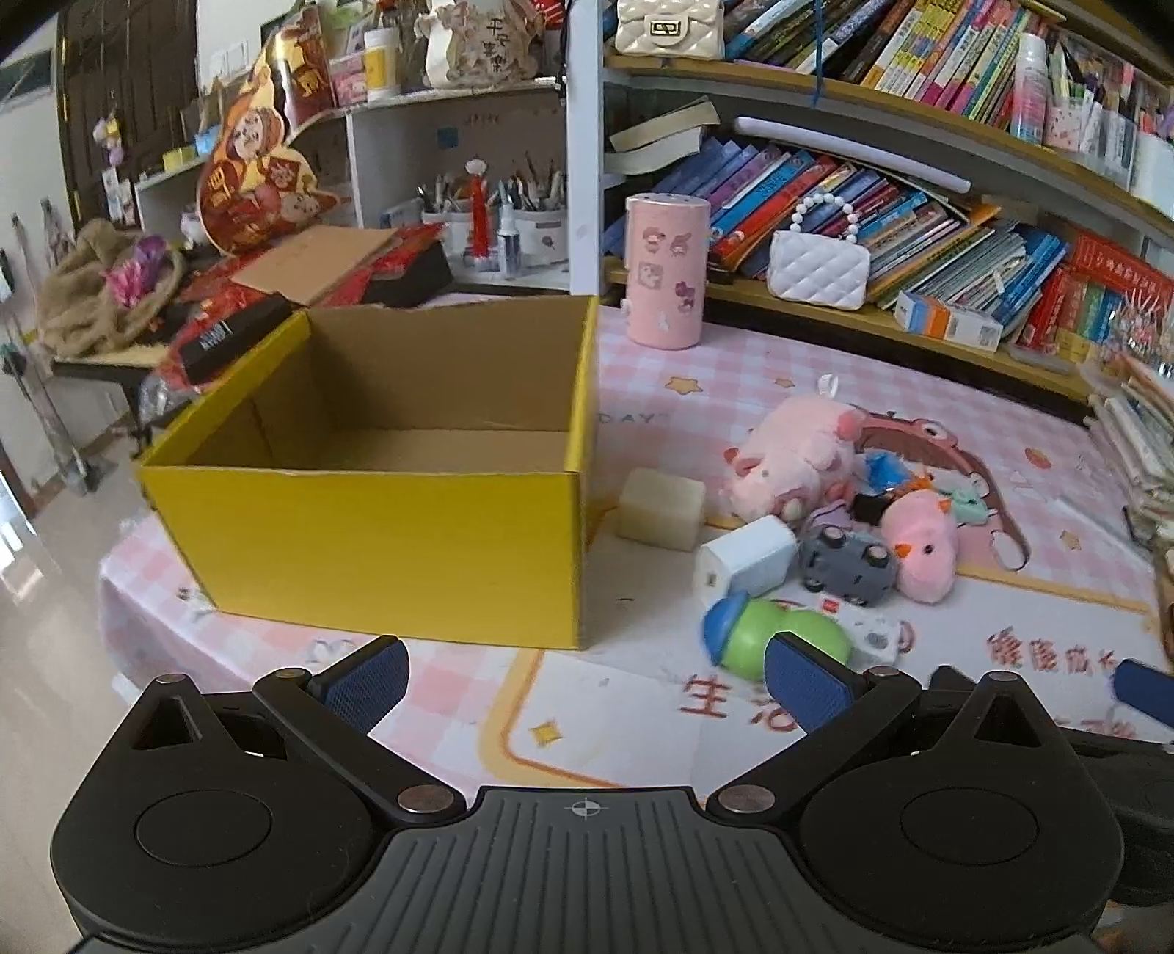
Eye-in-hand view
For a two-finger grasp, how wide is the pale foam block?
The width of the pale foam block is 54 mm.
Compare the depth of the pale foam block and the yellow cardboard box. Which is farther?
As for the pale foam block and the yellow cardboard box, the farther away is the pale foam block.
